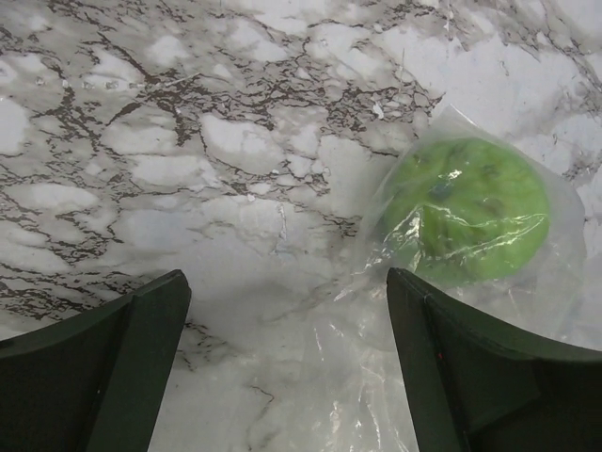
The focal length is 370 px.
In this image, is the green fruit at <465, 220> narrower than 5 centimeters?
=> no
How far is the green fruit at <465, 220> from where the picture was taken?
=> Looks like 15.3 centimeters.
